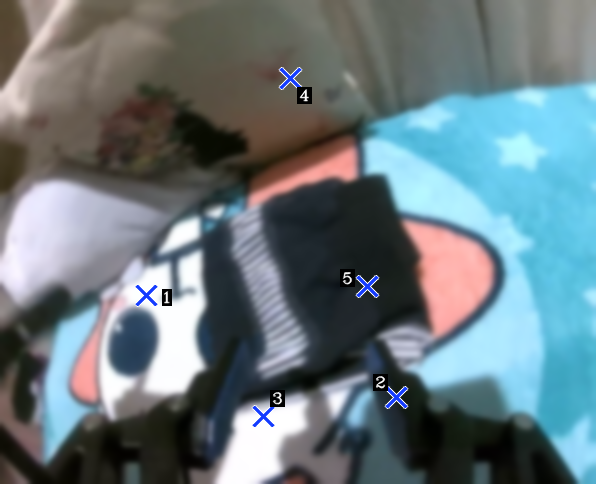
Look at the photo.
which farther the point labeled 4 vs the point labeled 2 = point labeled 4
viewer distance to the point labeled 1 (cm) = 32.6
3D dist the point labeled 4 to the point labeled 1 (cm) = 28.3
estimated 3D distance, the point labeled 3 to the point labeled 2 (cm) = 14.9
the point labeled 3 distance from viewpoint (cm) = 18.9
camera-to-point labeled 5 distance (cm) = 17.7
